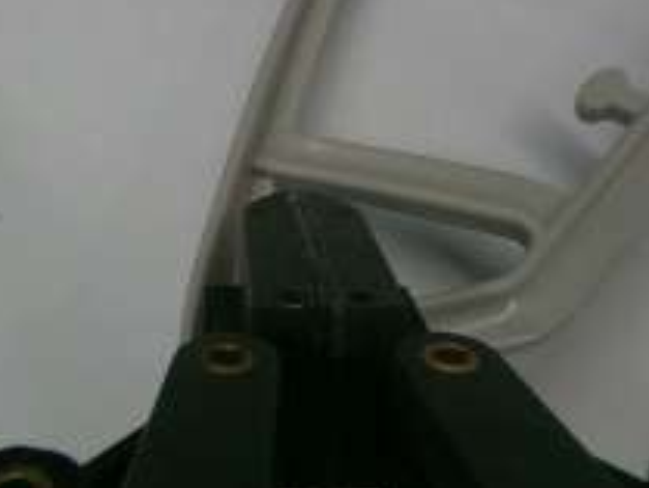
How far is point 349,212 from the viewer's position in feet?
0.325

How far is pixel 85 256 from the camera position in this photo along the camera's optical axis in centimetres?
12.9

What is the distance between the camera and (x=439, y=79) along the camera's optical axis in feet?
0.455

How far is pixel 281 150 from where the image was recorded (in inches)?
4.50

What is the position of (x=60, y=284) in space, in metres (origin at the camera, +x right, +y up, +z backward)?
(-0.052, -0.008, -0.127)

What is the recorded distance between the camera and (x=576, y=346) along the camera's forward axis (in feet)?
0.334

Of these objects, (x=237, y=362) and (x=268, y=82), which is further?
(x=268, y=82)

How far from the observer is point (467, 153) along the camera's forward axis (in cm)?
13.1

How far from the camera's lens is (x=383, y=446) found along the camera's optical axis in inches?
3.13

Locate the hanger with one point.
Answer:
(405,172)

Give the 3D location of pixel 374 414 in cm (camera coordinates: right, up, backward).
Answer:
(0.5, -1.9, -7.9)

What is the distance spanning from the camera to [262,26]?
0.486 ft

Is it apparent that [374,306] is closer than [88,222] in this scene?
Yes

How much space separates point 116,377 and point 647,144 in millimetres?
92

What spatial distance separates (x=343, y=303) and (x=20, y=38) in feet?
0.397

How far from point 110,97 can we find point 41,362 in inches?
2.33

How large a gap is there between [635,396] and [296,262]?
2.41 inches

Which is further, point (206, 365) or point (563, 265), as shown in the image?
point (563, 265)
